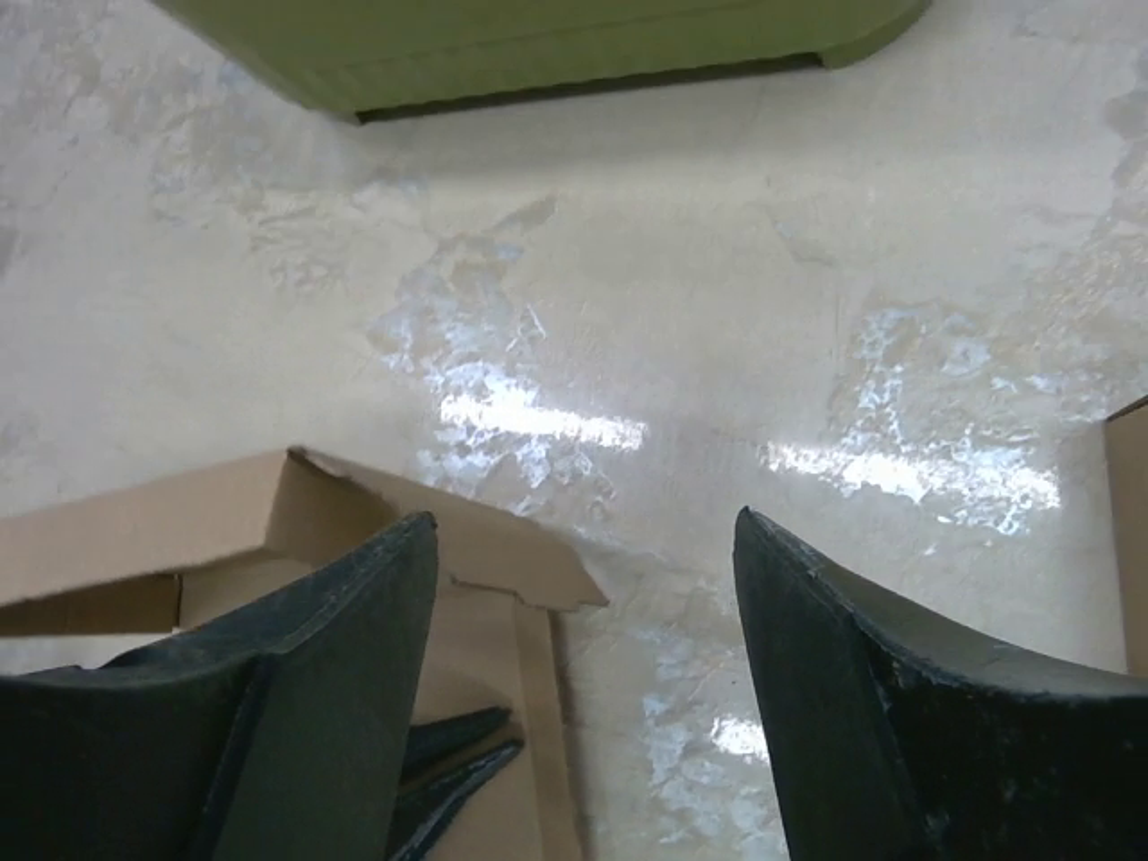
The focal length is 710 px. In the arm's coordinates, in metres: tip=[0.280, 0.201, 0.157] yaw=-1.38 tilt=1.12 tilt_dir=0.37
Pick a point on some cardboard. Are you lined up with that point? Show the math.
Cardboard: pixel (1118, 447)
Going straight down, the gripper lands at: (712, 558)
Offset right in the picture: about 0.142 m
Offset up in the picture: about 0.034 m
Picture right, in the arm's axes = (cos(yaw), sin(yaw)) = (cos(-1.38), sin(-1.38)) = (0.190, -0.982)
Picture up, in the arm's axes = (-sin(yaw), cos(yaw)) = (0.982, 0.190)
Move = offset right * picture right + offset up * picture up = 0.142 * (0.190, -0.982) + 0.034 * (0.982, 0.190) = (0.060, -0.133) m
New position = tip + move = (0.280, 0.201) + (0.060, -0.133) = (0.340, 0.068) m
Distance to move = sqrt(0.060^2 + (-0.133)^2) = 0.146 m
Lined up (within 0.02 m)? 0.146 >= 0.02, so no
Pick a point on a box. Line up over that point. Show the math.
Box: pixel (156, 556)
Going straight down, the gripper lands at: (712, 558)
Offset right in the picture: about -0.124 m
Offset up in the picture: about -0.005 m
Picture right, in the arm's axes = (cos(yaw), sin(yaw)) = (cos(-1.38), sin(-1.38)) = (0.190, -0.982)
Picture up, in the arm's axes = (-sin(yaw), cos(yaw)) = (0.982, 0.190)
Move = offset right * picture right + offset up * picture up = -0.124 * (0.190, -0.982) + (-0.005) * (0.982, 0.190) = (-0.028, 0.121) m
New position = tip + move = (0.280, 0.201) + (-0.028, 0.121) = (0.252, 0.322) m
Distance to move = sqrt((-0.028)^2 + 0.121^2) = 0.124 m
Lined up already (within 0.02 m)? 0.124 >= 0.02, so no
